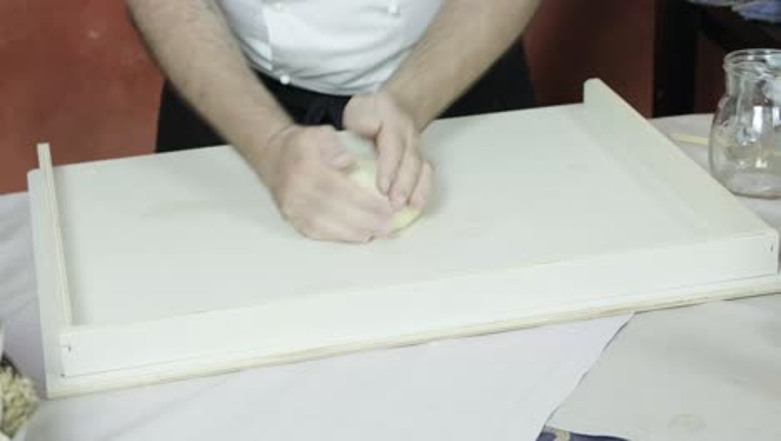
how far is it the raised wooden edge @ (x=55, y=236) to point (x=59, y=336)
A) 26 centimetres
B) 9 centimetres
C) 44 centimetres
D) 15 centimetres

A) 26 centimetres

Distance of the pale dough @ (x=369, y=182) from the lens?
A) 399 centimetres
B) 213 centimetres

B) 213 centimetres

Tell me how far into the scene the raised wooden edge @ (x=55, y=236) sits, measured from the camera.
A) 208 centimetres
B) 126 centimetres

A) 208 centimetres

